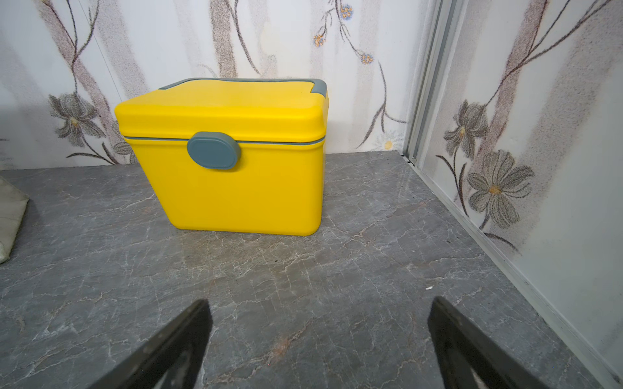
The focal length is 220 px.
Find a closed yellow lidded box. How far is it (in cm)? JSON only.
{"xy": [242, 188], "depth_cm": 23.6}
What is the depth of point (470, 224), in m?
0.30
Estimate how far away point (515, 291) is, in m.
0.22
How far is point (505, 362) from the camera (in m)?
0.06
